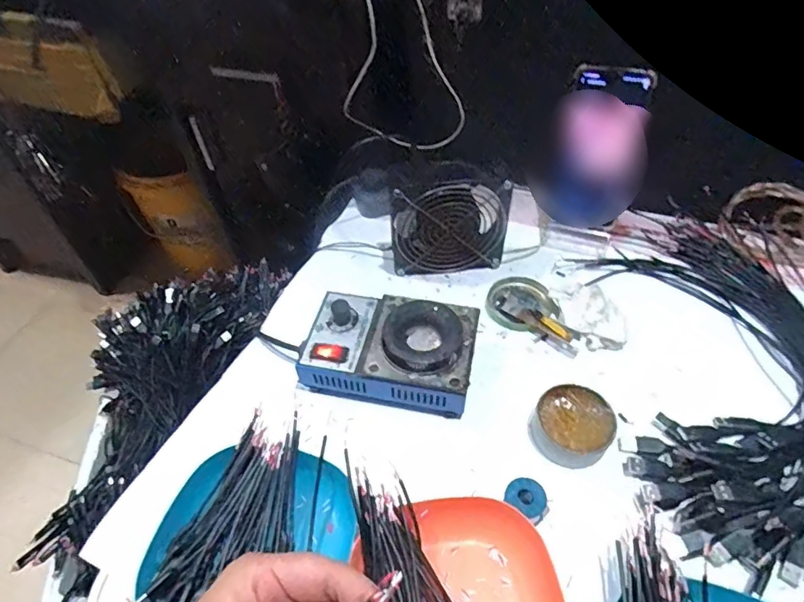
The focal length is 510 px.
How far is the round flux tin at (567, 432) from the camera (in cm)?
42.8
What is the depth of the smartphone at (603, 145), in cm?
55.5
